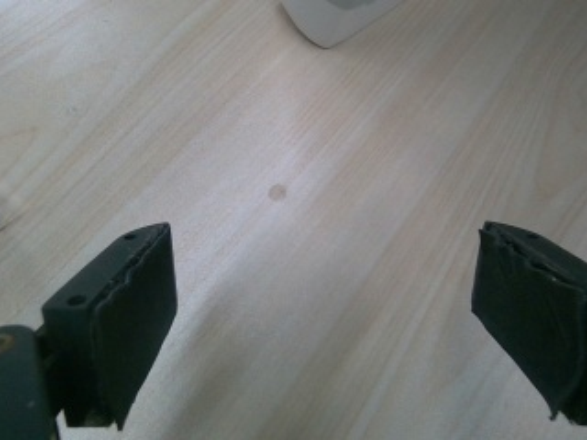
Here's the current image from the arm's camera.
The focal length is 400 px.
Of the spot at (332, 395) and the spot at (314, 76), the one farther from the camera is the spot at (314, 76).
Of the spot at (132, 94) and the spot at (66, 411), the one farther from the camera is the spot at (132, 94).
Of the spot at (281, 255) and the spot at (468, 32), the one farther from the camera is the spot at (468, 32).
